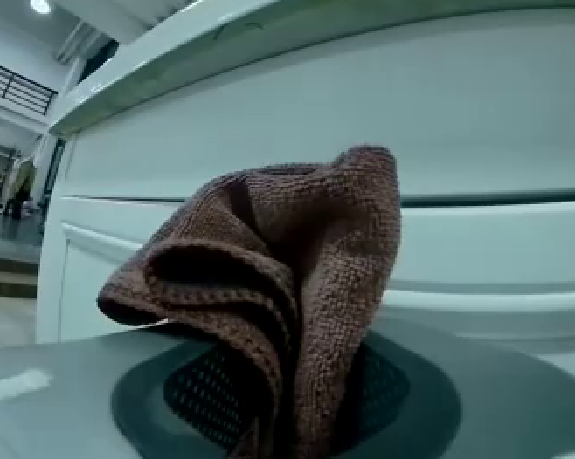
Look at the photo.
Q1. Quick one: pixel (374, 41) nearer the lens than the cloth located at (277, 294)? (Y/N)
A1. N

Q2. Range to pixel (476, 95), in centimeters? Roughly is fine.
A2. 9

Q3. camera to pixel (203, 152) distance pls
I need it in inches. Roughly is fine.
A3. 6

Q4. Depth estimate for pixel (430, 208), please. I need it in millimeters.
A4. 96

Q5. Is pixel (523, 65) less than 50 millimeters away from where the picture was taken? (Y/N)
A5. N

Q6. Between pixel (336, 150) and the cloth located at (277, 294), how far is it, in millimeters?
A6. 70

